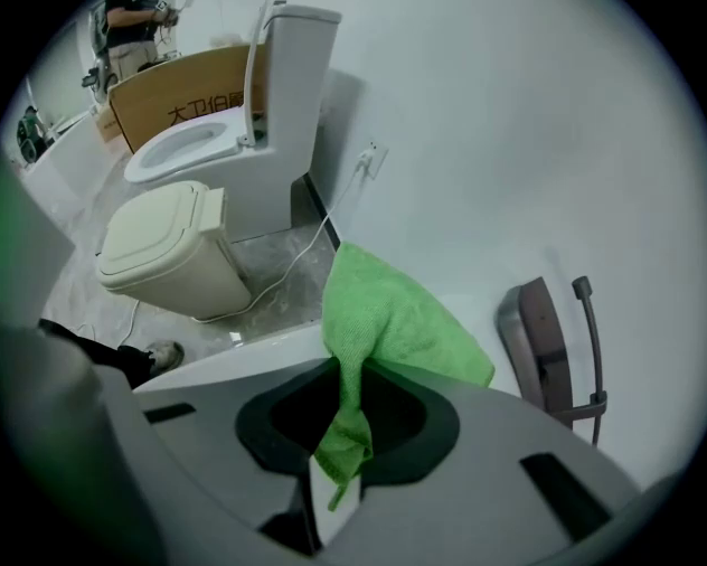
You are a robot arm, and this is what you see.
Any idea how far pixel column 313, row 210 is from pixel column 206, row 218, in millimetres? Around 592 mm, point to point.
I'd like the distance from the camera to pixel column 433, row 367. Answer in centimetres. Roughly 10.3 cm from the viewpoint.
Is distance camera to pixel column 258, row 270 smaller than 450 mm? No.
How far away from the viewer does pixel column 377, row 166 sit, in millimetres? Close to 330 mm.
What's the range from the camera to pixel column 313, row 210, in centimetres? Roughly 76.5 cm.
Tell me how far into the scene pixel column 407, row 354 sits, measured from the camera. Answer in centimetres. Roughly 10.5 cm from the viewpoint.
